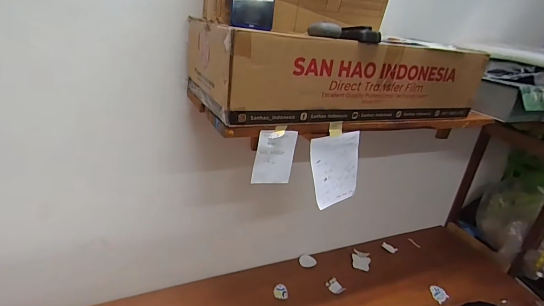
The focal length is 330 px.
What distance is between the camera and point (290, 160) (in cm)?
64.0

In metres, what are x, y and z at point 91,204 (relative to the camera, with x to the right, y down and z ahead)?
(-0.547, 0.154, 1.003)

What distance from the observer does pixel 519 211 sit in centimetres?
136.4

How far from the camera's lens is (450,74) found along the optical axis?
0.737 m

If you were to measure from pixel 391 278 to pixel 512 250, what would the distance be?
1.812 ft

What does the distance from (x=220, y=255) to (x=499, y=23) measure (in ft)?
4.236

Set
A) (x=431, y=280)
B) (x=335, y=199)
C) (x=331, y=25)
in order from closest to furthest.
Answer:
(x=331, y=25) < (x=335, y=199) < (x=431, y=280)

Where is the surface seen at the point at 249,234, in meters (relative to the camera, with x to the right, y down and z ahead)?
(-0.078, 0.279, 1.143)

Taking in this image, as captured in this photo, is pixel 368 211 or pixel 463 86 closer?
pixel 463 86

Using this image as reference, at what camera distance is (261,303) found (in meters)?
1.049

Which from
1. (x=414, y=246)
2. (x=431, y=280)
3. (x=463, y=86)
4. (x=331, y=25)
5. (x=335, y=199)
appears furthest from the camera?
(x=414, y=246)

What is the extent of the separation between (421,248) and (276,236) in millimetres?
656

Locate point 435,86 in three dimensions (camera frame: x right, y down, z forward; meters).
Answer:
(0.361, -0.147, 0.733)

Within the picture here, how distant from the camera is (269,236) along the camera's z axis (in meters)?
1.193

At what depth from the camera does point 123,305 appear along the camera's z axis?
3.370 feet

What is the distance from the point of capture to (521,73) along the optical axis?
0.898 m

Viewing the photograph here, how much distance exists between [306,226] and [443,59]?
762 millimetres

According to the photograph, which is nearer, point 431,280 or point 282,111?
point 282,111

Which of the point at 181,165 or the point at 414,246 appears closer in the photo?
the point at 181,165

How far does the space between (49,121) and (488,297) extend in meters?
1.603

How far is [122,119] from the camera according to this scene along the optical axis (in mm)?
972

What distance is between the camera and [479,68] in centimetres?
76.5

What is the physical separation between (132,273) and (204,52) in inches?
30.00
